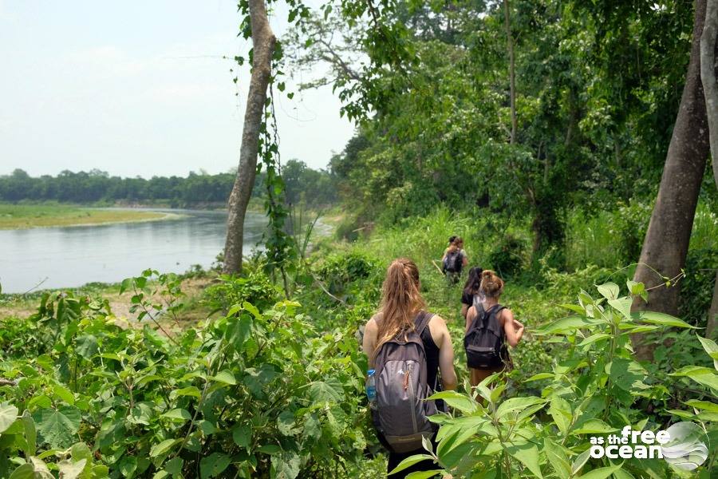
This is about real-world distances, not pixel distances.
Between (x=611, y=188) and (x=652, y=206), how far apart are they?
8858 mm

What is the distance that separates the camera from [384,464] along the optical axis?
142 inches

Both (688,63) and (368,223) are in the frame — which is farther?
(368,223)

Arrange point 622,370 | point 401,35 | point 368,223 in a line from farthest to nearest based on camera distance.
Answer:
point 368,223 > point 401,35 > point 622,370

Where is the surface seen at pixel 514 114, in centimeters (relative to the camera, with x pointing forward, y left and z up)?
(1025, -269, 216)

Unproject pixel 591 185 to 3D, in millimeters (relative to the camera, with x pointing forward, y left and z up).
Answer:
(14445, -5657, 1310)

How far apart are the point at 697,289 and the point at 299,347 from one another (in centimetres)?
515

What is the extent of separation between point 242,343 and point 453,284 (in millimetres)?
7229

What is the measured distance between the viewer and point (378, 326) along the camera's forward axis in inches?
111

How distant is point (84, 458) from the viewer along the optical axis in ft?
4.62

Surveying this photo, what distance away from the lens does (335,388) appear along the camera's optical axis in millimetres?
2355

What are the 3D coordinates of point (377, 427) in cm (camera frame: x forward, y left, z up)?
(255, -8, -81)

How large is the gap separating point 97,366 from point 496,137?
30.1ft

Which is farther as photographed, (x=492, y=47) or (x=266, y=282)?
(x=492, y=47)

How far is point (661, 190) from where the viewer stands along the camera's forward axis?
4598 mm

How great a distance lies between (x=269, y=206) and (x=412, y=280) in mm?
3372

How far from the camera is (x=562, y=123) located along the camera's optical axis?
1073 centimetres

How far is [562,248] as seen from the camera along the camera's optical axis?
10.4m

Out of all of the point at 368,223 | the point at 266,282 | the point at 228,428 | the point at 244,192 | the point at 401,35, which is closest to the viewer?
the point at 228,428

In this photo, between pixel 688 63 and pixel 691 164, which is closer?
pixel 691 164

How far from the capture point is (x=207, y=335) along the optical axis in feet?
7.75

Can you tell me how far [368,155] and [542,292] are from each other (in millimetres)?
20001

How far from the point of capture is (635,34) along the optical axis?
22.2ft
